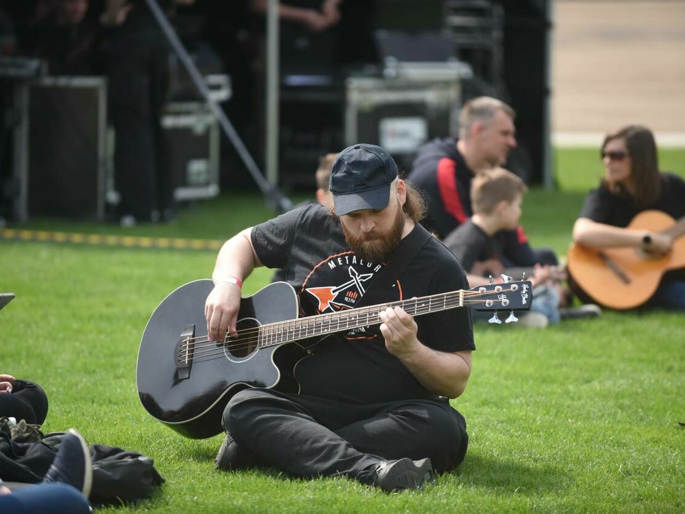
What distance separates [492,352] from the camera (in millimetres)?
13590

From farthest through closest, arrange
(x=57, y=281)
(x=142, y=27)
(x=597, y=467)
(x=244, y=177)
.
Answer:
(x=244, y=177) → (x=142, y=27) → (x=57, y=281) → (x=597, y=467)

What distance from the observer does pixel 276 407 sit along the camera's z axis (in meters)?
8.81

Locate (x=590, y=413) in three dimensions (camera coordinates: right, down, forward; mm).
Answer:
(1225, 773, 11073)

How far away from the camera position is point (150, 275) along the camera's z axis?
1762 centimetres

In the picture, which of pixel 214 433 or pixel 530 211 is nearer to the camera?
pixel 214 433

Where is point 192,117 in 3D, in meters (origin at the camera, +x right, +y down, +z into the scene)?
(-1.65, -1.54, 24.77)

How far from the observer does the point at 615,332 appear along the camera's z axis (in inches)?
585

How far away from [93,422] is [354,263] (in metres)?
1.84

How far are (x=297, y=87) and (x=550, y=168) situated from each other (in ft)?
13.4

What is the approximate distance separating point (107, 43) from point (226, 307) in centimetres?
1379

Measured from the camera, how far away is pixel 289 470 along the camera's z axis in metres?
8.68

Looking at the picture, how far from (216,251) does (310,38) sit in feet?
33.2

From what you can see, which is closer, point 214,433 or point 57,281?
point 214,433

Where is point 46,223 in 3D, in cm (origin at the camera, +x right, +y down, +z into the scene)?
(-295, -33, 2233)

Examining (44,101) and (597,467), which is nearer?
(597,467)

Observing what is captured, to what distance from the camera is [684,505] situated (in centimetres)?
838

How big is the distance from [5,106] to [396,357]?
13967 millimetres

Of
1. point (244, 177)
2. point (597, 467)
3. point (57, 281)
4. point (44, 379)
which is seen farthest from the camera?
point (244, 177)

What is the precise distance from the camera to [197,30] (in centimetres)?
2784

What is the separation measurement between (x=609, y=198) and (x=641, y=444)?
6.32 metres

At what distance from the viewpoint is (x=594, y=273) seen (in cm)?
1616

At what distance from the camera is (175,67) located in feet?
76.5
